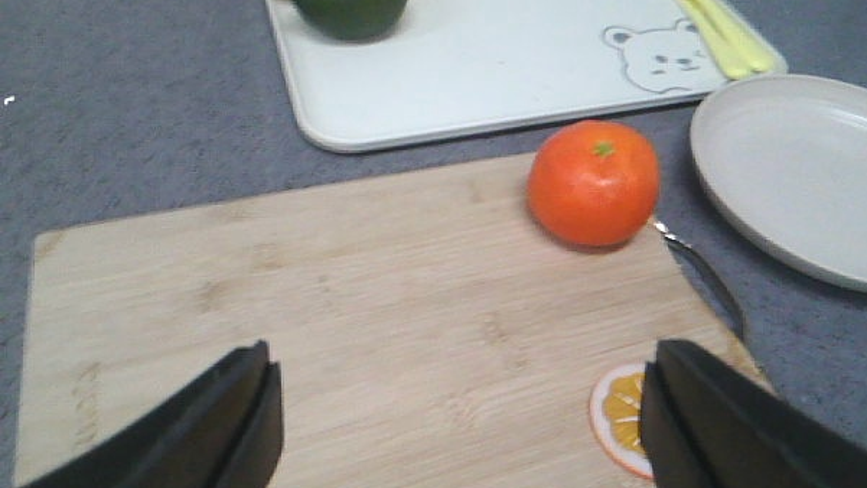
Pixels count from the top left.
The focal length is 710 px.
**Question:** Quick check: fingertips to the orange at pixel x=595, y=175, along the approach axis, how far?
**Answer:** 25.5 cm

**Question:** Is the orange at pixel x=595, y=175 on the gripper's right or left side?
**Answer:** right

